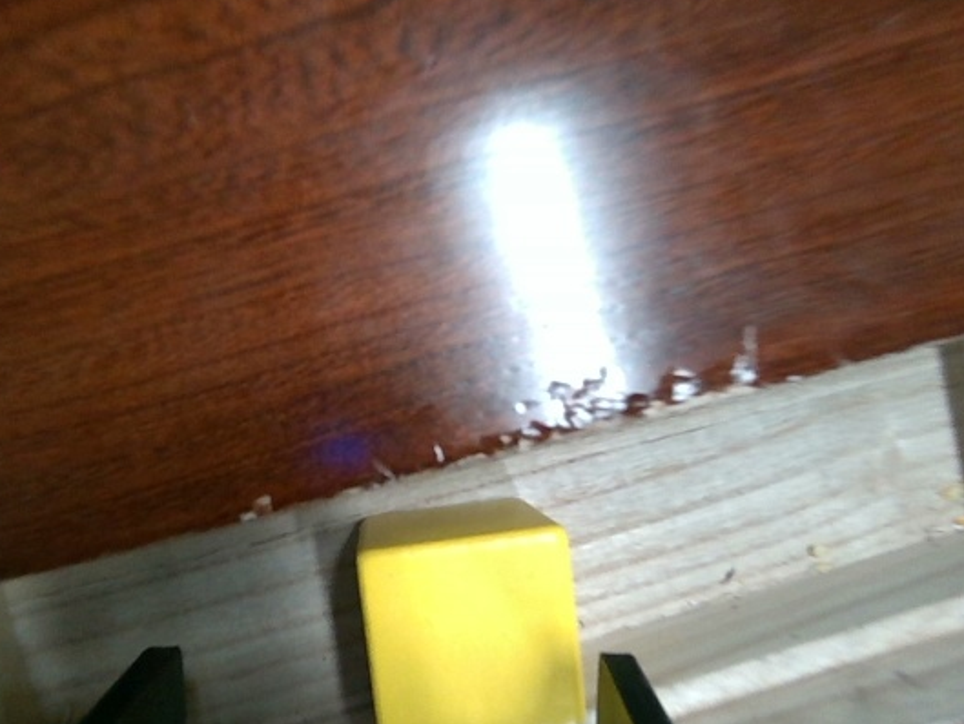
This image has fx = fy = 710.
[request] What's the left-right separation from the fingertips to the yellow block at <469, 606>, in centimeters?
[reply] 1.7 centimeters right
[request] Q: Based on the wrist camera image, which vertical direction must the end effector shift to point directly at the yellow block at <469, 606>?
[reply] Up
